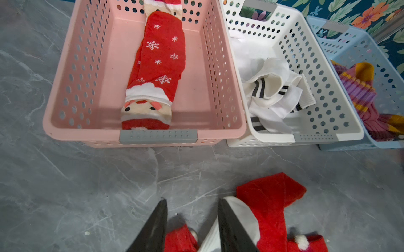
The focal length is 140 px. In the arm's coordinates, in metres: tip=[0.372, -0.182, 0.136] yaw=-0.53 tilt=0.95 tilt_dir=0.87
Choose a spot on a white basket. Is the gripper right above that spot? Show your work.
White basket: pixel (328, 93)
Spot straight below the gripper: (175, 204)
Offset right in the picture ~ 0.274 m
Offset up in the picture ~ 0.178 m
Picture right, in the arm's axes = (cos(yaw), sin(yaw)) = (cos(-0.53), sin(-0.53)) = (0.863, -0.506)
Picture up, in the arm's axes = (-sin(yaw), cos(yaw)) = (0.506, 0.863)
Move = offset right * picture right + offset up * picture up = 0.274 * (0.863, -0.506) + 0.178 * (0.506, 0.863) = (0.327, 0.015) m
New position = tip + move = (0.372, -0.182) + (0.327, 0.015) = (0.699, -0.167) m
Length of the move = sqrt(0.327**2 + 0.015**2) = 0.327 m
Lined up (within 0.02 m)? 0.327 >= 0.02, so no
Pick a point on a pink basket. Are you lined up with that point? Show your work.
Pink basket: pixel (72, 87)
Spot straight below the gripper: (175, 204)
Offset right in the picture ~ -0.134 m
Offset up in the picture ~ 0.114 m
Picture right, in the arm's axes = (cos(yaw), sin(yaw)) = (cos(-0.53), sin(-0.53)) = (0.863, -0.506)
Picture up, in the arm's axes = (-sin(yaw), cos(yaw)) = (0.506, 0.863)
Move = offset right * picture right + offset up * picture up = -0.134 * (0.863, -0.506) + 0.114 * (0.506, 0.863) = (-0.058, 0.166) m
New position = tip + move = (0.372, -0.182) + (-0.058, 0.166) = (0.314, -0.016) m
Length of the move = sqrt((-0.058)**2 + 0.166**2) = 0.176 m
Lined up (within 0.02 m)? 0.176 >= 0.02, so no
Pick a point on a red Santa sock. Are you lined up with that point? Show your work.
Red Santa sock: pixel (157, 65)
Spot straight below the gripper: (175, 204)
Offset right in the picture ~ -0.049 m
Offset up in the picture ~ 0.208 m
Picture right, in the arm's axes = (cos(yaw), sin(yaw)) = (cos(-0.53), sin(-0.53)) = (0.863, -0.506)
Picture up, in the arm's axes = (-sin(yaw), cos(yaw)) = (0.506, 0.863)
Move = offset right * picture right + offset up * picture up = -0.049 * (0.863, -0.506) + 0.208 * (0.506, 0.863) = (0.063, 0.204) m
New position = tip + move = (0.372, -0.182) + (0.063, 0.204) = (0.435, 0.022) m
Length of the move = sqrt(0.063**2 + 0.204**2) = 0.214 m
Lined up (within 0.02 m)? 0.214 >= 0.02, so no
